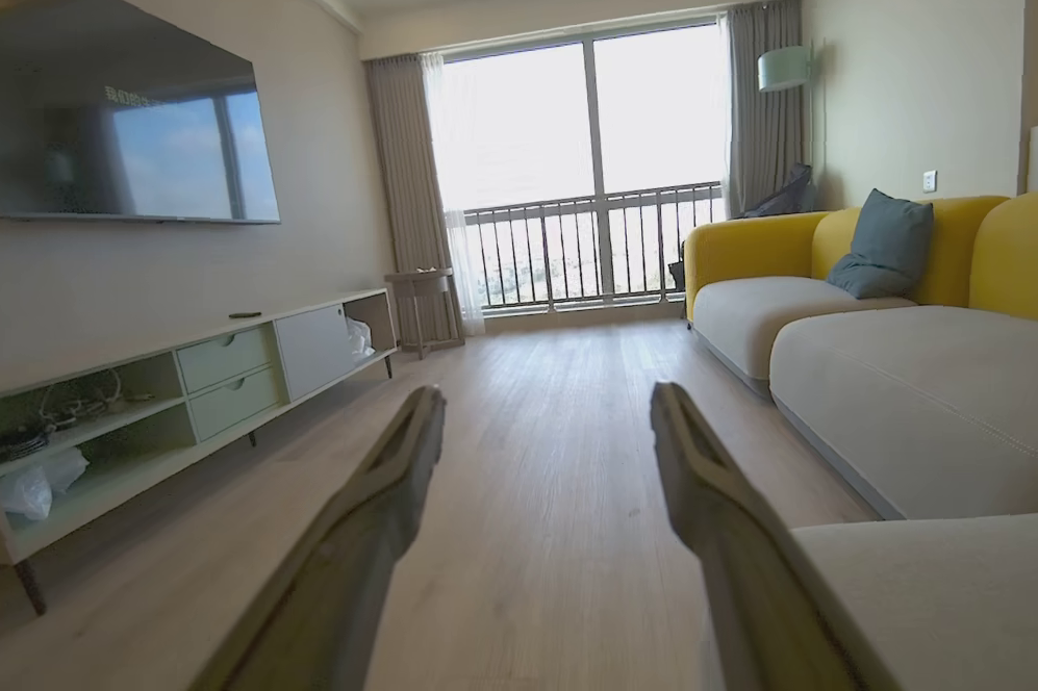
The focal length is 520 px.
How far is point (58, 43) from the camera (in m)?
1.428
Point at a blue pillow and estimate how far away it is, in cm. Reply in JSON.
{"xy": [881, 242], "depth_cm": 163.4}
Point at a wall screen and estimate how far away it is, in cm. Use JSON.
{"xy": [106, 109], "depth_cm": 155.0}
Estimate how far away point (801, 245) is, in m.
2.378
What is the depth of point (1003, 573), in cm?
39.1
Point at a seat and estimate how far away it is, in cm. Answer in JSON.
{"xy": [1012, 597], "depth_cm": 36.4}
